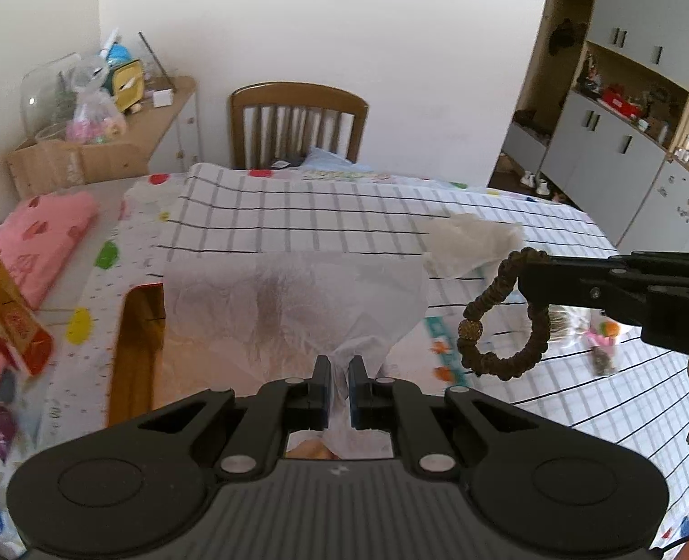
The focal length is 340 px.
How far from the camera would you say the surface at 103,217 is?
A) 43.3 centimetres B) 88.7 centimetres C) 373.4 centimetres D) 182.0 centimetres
A

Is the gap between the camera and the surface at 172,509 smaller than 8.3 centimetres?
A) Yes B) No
A

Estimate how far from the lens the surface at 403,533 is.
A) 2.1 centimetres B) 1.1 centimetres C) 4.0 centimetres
C

